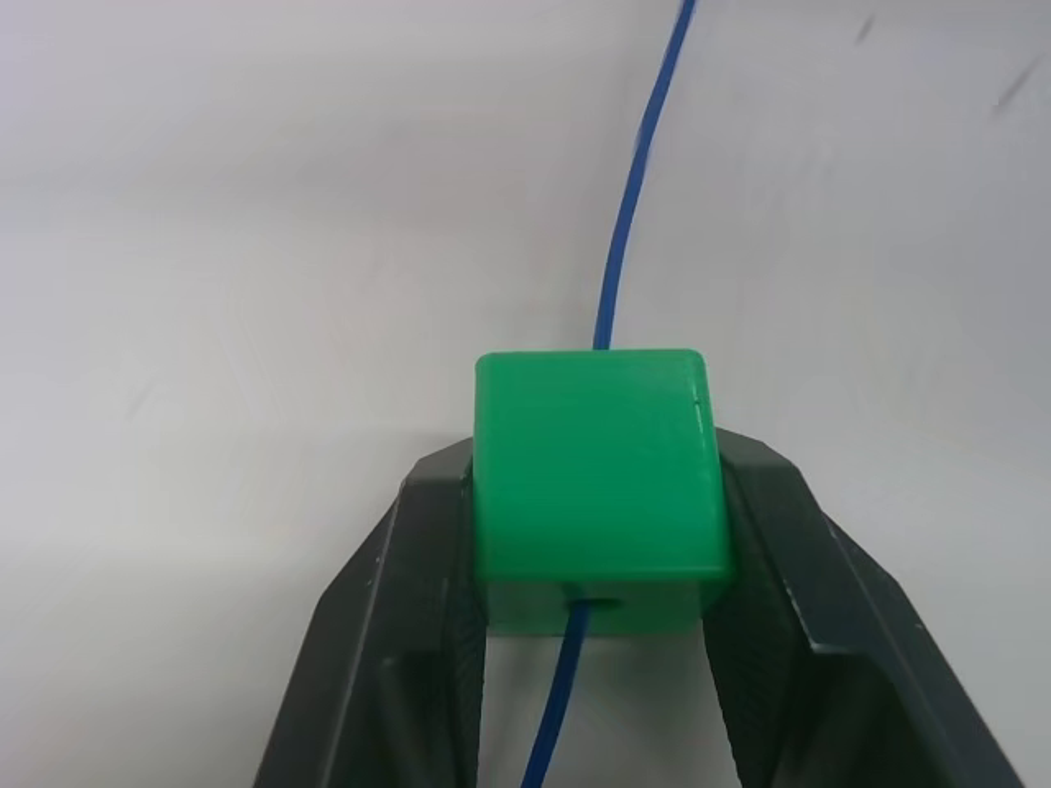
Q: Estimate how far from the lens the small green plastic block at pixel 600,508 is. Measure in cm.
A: Approximately 7 cm.
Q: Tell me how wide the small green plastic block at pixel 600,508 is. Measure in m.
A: Somewhere near 0.03 m.
